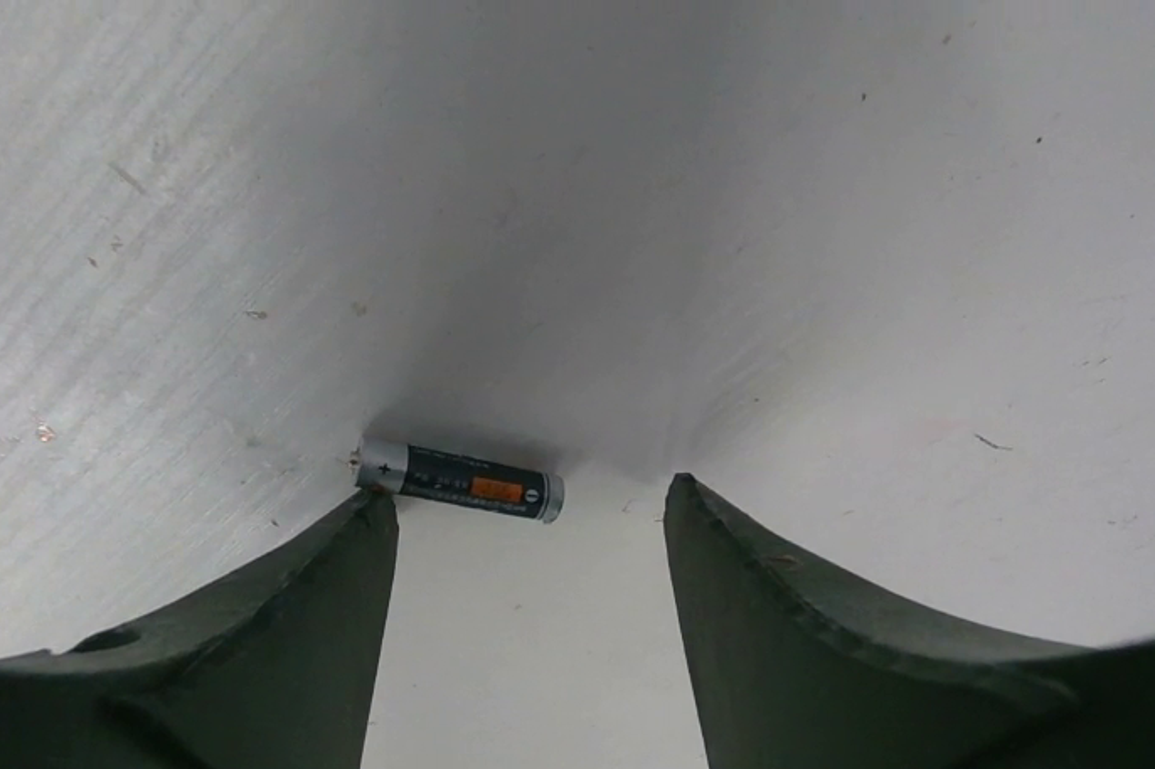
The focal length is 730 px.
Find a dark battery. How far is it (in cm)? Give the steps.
Pixel: (401, 470)
Opposite edges: (352, 460), (562, 499)
Size in the image = sqrt((562 - 352)^2 + (499 - 460)^2) = 214 px
True size: about 4.5 cm
Depth = focal length * true size / size in the image = 730 * 4.5 / 214 = 15.4 cm
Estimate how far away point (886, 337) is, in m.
0.15
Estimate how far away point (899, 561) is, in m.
0.20
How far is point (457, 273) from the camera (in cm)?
12.6
